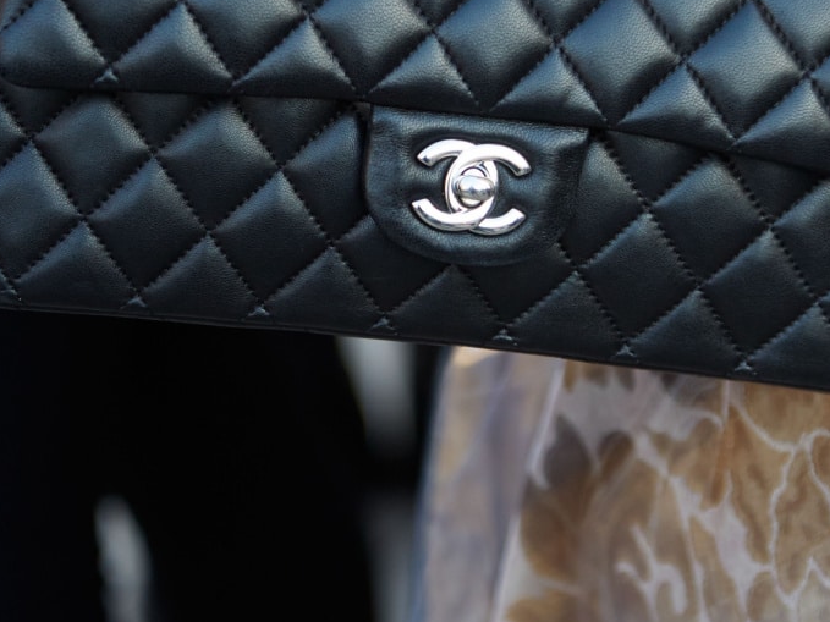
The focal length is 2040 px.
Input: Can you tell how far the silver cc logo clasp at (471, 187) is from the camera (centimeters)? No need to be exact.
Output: 53cm
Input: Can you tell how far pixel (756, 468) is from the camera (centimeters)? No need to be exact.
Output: 60cm
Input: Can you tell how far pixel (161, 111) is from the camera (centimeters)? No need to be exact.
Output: 54cm
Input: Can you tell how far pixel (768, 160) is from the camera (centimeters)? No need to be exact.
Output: 54cm
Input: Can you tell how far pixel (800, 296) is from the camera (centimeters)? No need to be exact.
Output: 55cm
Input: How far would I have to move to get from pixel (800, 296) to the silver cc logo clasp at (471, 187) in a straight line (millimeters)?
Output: 93mm
